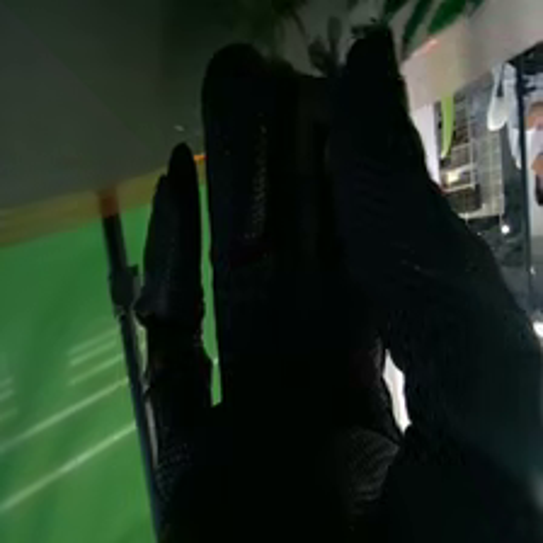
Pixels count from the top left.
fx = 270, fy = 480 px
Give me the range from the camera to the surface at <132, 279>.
About 349 mm.
